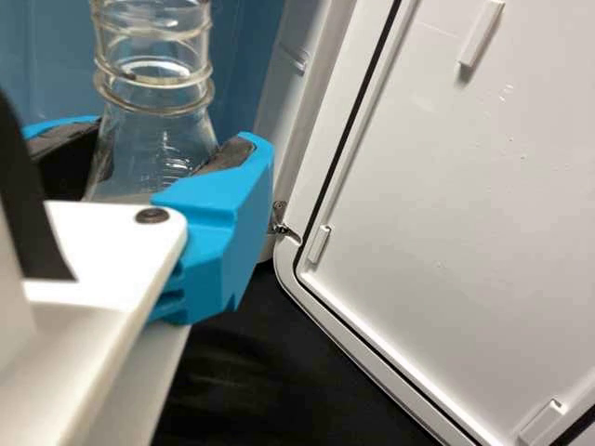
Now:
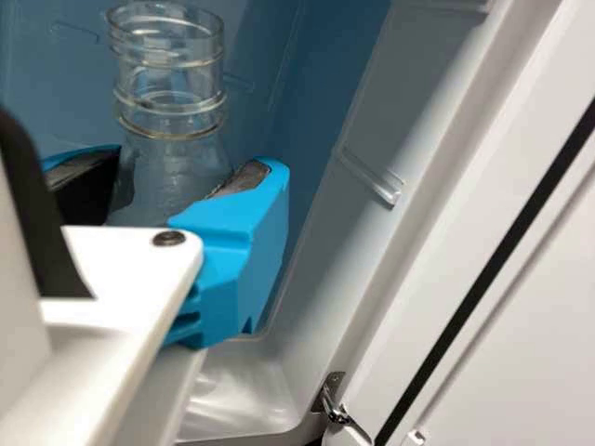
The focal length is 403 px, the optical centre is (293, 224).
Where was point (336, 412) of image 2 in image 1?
[279, 225]
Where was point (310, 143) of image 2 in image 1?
[262, 48]
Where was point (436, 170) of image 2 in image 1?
[324, 40]
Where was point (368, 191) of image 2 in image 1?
[291, 67]
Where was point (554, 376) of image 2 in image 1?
[394, 162]
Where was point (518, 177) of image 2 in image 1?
[370, 35]
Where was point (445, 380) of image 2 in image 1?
[340, 185]
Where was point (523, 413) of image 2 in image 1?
[380, 191]
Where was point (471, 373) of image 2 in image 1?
[353, 176]
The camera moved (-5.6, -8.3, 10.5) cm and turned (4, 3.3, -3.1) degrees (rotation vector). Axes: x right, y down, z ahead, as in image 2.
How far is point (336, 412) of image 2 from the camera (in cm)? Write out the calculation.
In image 1: (279, 225)
Lens distortion: small
Without the rotation = (279, 225) rotated by (-4, -3.3, 3.1) degrees = (255, 252)
Parallax in y = 252 - 412 = -160 px
Pixels from centre = 252 - 224 = 28 px
Depth = (focal length · move down - pixels from centre · move ahead) / parallax = (403 · (-8.3) - 28 · 10.5) / (-160) = (-3344.9 - 294) / (-160) = -3638.9 / (-160) = 22.7 cm
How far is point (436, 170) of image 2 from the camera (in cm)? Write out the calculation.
In image 1: (324, 40)
Lens distortion: small
Without the rotation = (324, 40) rotated by (-4, -3.3, 3.1) degrees = (309, 75)
Parallax in x = 309 - 436 = -127 px
Pixels from centre = 309 - 293 = 16 px
Depth = (focal length · move right - pixels from centre · move ahead) / parallax = (403 · (-5.6) - 16 · 10.5) / (-127) = (-2256.8 - 168) / (-127) = -2424.8 / (-127) = 19.1 cm
